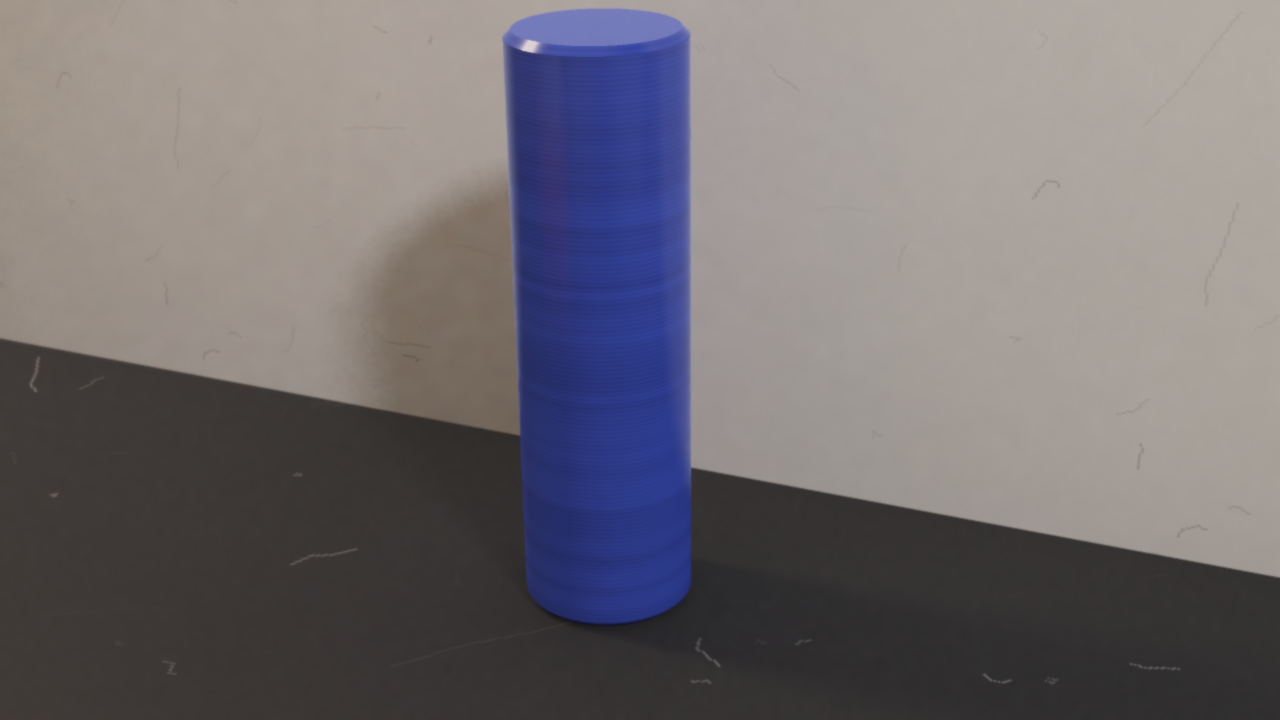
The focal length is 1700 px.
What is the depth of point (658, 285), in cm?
23.6
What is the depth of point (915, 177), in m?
0.266
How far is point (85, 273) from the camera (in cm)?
34.6
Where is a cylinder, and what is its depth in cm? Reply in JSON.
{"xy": [602, 307], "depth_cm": 23.4}
